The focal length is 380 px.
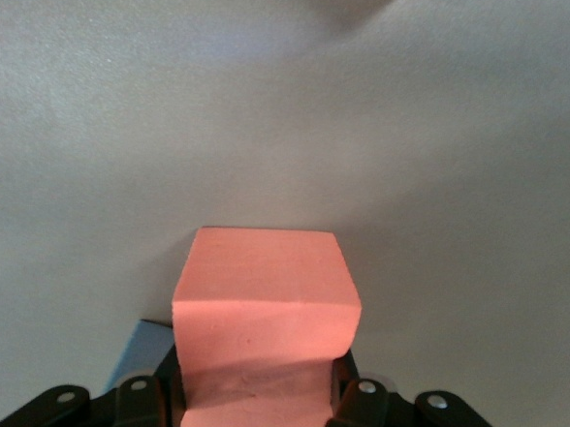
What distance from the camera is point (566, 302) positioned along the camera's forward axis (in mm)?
195

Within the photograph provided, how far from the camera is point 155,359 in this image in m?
0.17

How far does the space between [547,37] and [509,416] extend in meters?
0.21

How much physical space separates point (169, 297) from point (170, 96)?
0.10 meters

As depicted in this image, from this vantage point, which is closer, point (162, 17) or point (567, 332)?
point (162, 17)

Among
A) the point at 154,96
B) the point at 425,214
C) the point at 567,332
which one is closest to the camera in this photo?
the point at 154,96

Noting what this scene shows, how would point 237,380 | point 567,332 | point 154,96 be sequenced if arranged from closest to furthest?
point 237,380
point 154,96
point 567,332

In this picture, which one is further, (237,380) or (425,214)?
(425,214)

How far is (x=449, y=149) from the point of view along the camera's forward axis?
164 millimetres

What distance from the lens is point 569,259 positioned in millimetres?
186

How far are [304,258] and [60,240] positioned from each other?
0.370ft

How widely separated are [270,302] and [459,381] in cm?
15.5

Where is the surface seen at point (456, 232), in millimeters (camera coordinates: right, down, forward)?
(82, 9, 178)

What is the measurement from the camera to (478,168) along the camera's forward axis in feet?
0.55

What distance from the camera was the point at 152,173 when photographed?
0.16 m

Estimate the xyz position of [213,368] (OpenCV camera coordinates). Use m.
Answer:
(-0.024, 0.052, 0.125)

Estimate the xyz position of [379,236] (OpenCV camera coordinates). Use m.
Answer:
(0.045, 0.011, 0.177)

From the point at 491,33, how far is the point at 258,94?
0.10 metres

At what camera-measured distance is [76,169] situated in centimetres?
16.0

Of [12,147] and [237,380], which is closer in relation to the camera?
[237,380]

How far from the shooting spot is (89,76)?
0.484 feet

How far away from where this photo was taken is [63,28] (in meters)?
0.14

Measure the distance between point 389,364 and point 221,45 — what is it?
179 millimetres
